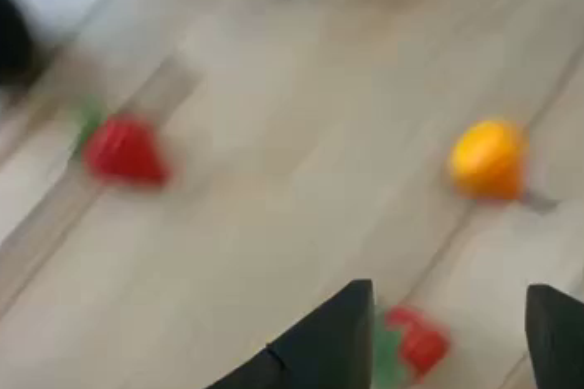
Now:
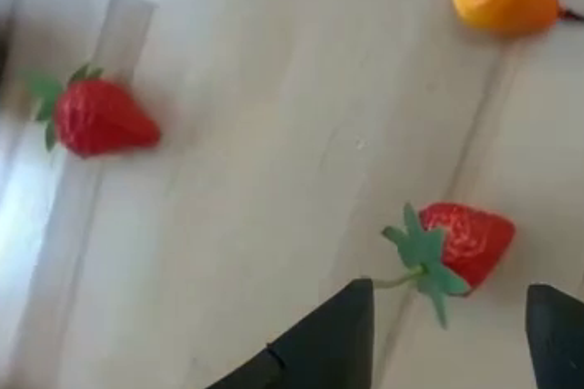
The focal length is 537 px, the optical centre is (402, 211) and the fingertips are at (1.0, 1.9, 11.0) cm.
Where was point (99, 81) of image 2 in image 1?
[137, 121]
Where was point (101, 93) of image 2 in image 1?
[136, 131]
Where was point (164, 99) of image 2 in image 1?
[182, 153]
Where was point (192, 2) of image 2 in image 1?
[236, 87]
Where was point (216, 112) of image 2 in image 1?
[226, 179]
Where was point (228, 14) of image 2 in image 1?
[264, 107]
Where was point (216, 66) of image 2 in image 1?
[239, 143]
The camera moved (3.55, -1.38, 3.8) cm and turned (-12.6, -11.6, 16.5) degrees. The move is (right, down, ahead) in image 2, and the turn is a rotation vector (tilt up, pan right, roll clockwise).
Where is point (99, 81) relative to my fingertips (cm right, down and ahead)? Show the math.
Match in image 1: (137, 121)
Lens distortion: small
Without the rotation = (137, 121) rotated by (12.6, 11.6, -16.5) degrees = (222, 70)
Shift in x = 222 - 99 = 123 px
Pixels from centre = 222 - 402 = -180 px
Depth = (focal length * move right - pixels from centre * move ahead) / shift = (537 * 3.55 - (-180) * 3.8) / 123 = (1906.35 - (-684)) / 123 = 2590.35 / 123 = 21.1 cm
Right of the camera = (x - centre x) * depth / focal length = (99 - 402) * 21.1 / 537 = -11.9 cm
Down from the camera = (y - centre y) * depth / focal length = (81 - 211) * 21.1 / 537 = -5.1 cm
Offset = (right, down, depth) - fingertips = (-11.9, -5.1, 21.1) - (1.0, 1.9, 11.0) = (-12.9, -7.0, 10.1) cm
Would closing now pinch that exact spot? no
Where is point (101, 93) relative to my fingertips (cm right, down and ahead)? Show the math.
Match in image 1: (136, 131)
Lens distortion: small
Without the rotation = (136, 131) rotated by (12.6, 11.6, -16.5) degrees = (224, 80)
Shift in x = 224 - 101 = 123 px
Pixels from centre = 224 - 402 = -178 px
Depth = (focal length * move right - pixels from centre * move ahead) / shift = (537 * 3.55 - (-178) * 3.8) / 123 = (1906.35 - (-676.4)) / 123 = 2582.75 / 123 = 21.0 cm
Right of the camera: about -11.9 cm
Down from the camera: about -4.7 cm
Offset = (right, down, depth) - fingertips = (-11.9, -4.7, 21.0) - (1.0, 1.9, 11.0) = (-12.9, -6.6, 10.0) cm
Would closing now pinch that exact spot? no
